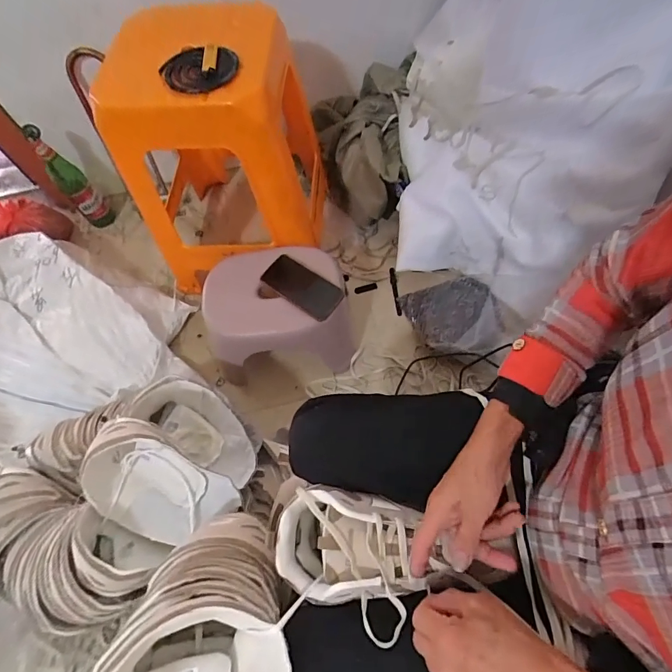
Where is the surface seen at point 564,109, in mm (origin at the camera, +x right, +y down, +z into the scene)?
(440, -436, 768)

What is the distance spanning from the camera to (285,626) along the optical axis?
396 mm

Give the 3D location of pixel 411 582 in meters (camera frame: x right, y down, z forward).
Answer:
(0.075, 0.242, 0.408)

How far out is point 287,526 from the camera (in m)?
0.44

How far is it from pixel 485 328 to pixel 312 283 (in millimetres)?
395

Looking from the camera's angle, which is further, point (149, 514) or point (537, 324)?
point (149, 514)

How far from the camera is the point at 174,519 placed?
62.2 centimetres

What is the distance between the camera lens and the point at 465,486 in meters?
0.38

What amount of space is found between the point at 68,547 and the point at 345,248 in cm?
81.9

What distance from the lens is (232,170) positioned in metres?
1.22

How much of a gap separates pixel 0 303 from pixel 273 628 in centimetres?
96.7

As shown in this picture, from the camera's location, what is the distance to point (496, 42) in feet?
3.13

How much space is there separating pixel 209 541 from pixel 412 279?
70.6cm

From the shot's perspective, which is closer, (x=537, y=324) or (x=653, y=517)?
(x=653, y=517)

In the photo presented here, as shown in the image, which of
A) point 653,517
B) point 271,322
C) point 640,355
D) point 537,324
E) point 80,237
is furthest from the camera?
point 80,237

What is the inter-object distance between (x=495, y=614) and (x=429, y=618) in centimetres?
5.6

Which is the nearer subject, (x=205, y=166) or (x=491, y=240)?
(x=491, y=240)

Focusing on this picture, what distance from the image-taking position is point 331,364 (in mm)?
943

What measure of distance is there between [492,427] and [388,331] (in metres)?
0.58

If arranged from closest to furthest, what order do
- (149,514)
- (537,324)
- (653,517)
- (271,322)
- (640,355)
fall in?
(653,517)
(640,355)
(537,324)
(149,514)
(271,322)

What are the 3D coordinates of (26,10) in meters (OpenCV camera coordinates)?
(-0.601, -0.633, 0.800)

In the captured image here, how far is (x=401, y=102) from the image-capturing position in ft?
3.48

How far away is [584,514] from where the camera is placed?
0.36 m
